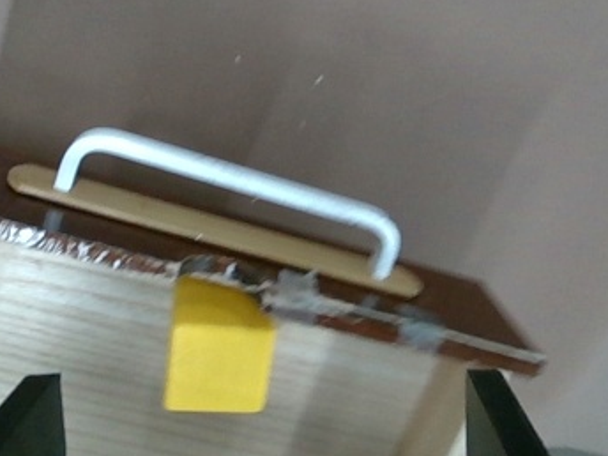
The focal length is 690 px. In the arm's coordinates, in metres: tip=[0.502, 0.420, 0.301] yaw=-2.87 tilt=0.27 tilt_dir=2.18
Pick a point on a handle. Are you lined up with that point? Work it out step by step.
Handle: at (244, 184)
Where the gripper would land: (245, 59)
Gap right in the image ≈ -0.003 m
Gap up in the image ≈ -0.023 m
Image right, in the arm's axes = (cos(yaw), sin(yaw)) = (cos(-2.87), sin(-2.87)) = (-0.963, -0.268)
Image up, in the arm's axes = (-sin(yaw), cos(yaw)) = (0.268, -0.963)
Move = gap right · image right + gap up · image up = -0.003 · (-0.963, -0.268) + (-0.023) · (0.268, -0.963) = (-0.003, 0.023) m
New position = tip + move = (0.502, 0.420) + (-0.003, 0.023) = (0.499, 0.443) m
Length of the move = √((-0.003)² + 0.023²) = 0.023 m
Lined up (within 0.02 m)? 0.023 ≥ 0.02, so no
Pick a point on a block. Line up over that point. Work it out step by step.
Block: at (221, 357)
Where the gripper would land: (245, 59)
Gap right in the image ≈ -0.018 m
Gap up in the image ≈ -0.102 m
Image right, in the arm's axes = (cos(yaw), sin(yaw)) = (cos(-2.87), sin(-2.87)) = (-0.963, -0.268)
Image up, in the arm's axes = (-sin(yaw), cos(yaw)) = (0.268, -0.963)
Move = gap right · image right + gap up · image up = -0.018 · (-0.963, -0.268) + (-0.102) · (0.268, -0.963) = (-0.010, 0.103) m
New position = tip + move = (0.502, 0.420) + (-0.010, 0.103) = (0.492, 0.523) m
Length of the move = √((-0.010)² + 0.103²) = 0.103 m
Lined up already (within 0.02 m)? 0.103 ≥ 0.02, so no
